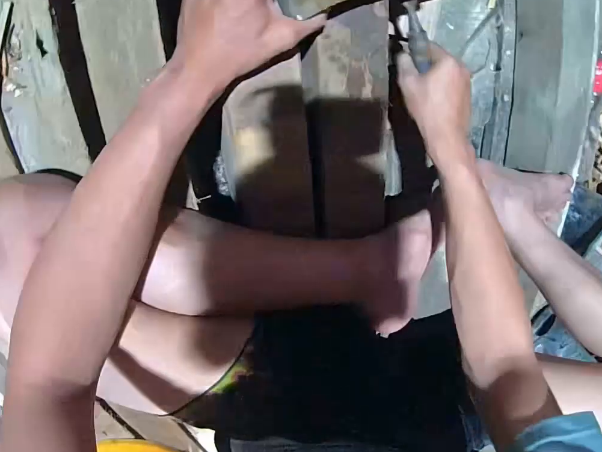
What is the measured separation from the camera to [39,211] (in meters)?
0.204

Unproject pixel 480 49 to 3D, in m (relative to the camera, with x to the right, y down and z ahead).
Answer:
(0.261, -0.267, 0.458)

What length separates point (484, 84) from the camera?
49.0 cm

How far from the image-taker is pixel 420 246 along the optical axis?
1.305 ft

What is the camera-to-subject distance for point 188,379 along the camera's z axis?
285 mm

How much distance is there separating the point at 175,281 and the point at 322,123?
0.191 m

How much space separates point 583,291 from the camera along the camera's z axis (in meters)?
0.366

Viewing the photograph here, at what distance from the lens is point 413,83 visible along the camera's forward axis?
348 mm

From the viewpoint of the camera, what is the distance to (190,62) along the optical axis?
23.4cm

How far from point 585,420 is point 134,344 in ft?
1.175

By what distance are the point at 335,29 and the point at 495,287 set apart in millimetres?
270

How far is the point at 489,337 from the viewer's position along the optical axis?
0.965 feet

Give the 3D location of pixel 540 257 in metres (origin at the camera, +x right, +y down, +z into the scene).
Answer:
(0.307, 0.037, 0.404)

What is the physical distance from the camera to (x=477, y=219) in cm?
31.7

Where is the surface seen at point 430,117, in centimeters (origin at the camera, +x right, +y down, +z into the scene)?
(12.6, -10.9, 34.1)
